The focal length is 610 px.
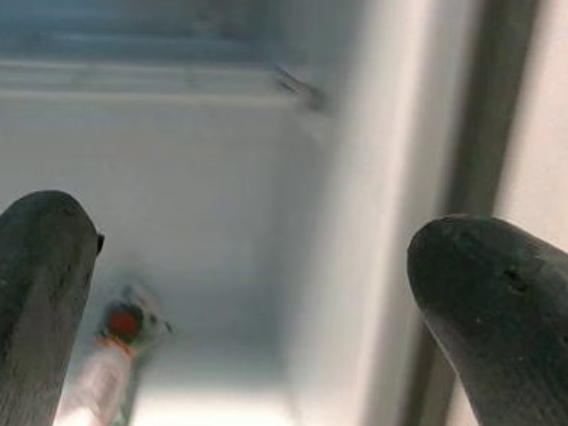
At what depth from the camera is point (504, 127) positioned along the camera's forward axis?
17.3 cm

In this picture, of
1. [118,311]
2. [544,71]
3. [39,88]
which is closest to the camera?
[544,71]

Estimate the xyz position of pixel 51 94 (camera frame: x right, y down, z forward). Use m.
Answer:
(-0.118, -0.060, 0.291)

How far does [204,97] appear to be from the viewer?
301mm

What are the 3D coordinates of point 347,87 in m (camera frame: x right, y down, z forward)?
(0.026, -0.054, 0.259)

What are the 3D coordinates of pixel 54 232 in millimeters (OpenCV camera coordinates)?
(-32, 3, 82)

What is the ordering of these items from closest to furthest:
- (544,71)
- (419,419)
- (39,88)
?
(544,71) < (419,419) < (39,88)

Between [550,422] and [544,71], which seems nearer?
[550,422]

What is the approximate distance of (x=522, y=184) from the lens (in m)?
0.17

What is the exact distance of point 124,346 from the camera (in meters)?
0.36

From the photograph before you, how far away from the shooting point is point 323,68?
0.29 m

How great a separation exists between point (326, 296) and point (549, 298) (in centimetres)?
21.4

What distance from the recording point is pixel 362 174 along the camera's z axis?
0.791 ft

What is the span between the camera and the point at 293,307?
345mm

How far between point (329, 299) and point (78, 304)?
0.20 meters

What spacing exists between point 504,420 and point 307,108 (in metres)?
0.25

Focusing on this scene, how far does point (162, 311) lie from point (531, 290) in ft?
1.19

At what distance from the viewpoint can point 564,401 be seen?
7.0cm

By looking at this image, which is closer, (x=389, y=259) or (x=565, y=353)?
(x=565, y=353)

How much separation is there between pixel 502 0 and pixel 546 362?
127 mm

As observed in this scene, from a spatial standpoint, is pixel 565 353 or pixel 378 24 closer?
pixel 565 353

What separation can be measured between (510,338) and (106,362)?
0.30m

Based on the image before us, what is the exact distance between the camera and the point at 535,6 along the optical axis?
0.523ft
